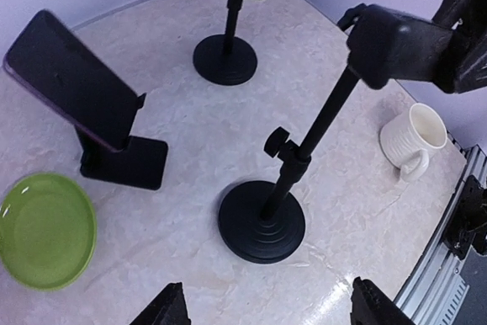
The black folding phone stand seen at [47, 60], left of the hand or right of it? left
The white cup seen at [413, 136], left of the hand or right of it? right
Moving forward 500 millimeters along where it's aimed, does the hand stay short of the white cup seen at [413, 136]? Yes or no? no
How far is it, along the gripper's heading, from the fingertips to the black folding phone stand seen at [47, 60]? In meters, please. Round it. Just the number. 0.14
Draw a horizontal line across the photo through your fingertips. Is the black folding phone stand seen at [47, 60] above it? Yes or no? yes
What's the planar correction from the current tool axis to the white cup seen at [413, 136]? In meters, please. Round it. 0.24 to the right, then 0.09 down
